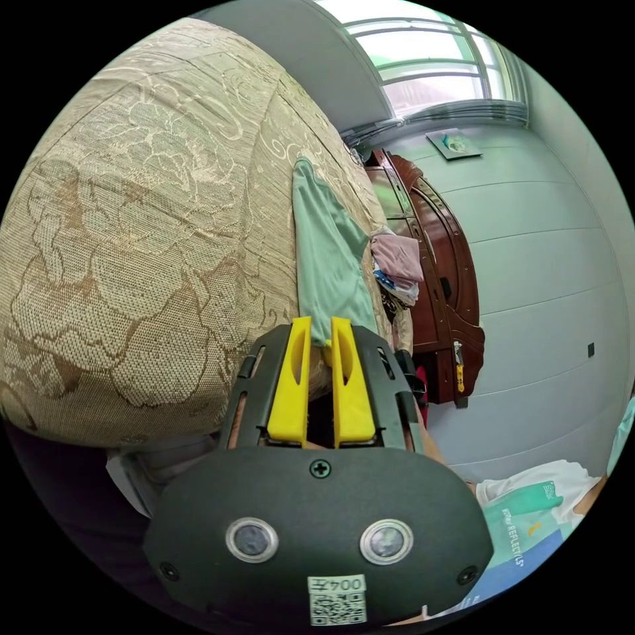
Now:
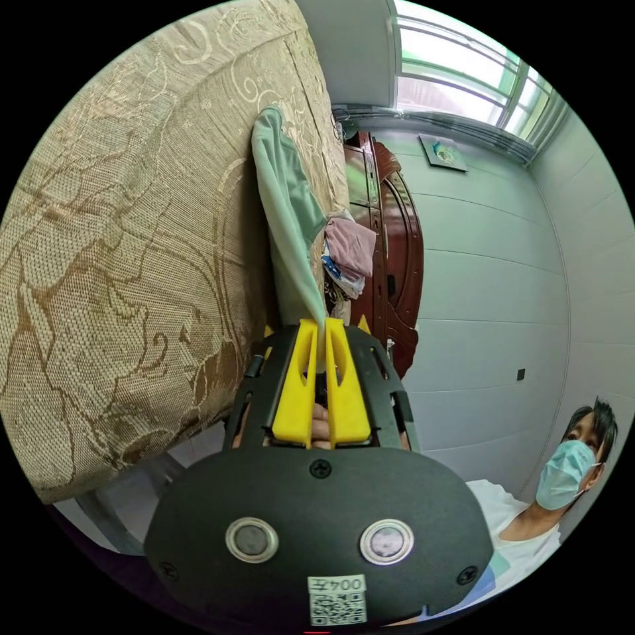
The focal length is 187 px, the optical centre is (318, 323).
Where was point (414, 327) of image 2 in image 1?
[478, 325]
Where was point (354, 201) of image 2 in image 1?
[391, 216]
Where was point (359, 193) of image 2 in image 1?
[393, 208]
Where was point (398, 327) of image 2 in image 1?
[461, 327]
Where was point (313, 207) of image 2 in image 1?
[355, 229]
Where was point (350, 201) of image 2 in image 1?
[387, 218]
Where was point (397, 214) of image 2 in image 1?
[434, 218]
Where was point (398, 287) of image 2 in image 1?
[454, 288]
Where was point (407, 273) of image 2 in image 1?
[458, 272]
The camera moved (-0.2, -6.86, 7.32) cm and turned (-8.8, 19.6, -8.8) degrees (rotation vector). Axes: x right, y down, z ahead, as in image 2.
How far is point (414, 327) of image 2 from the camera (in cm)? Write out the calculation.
Match in image 1: (478, 325)
Lens distortion: too large to triangulate
Depth by eye ≈ 138.6 cm
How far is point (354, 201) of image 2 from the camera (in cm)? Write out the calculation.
Match in image 1: (391, 216)
Lens distortion: too large to triangulate
Depth by eye ≈ 126.7 cm
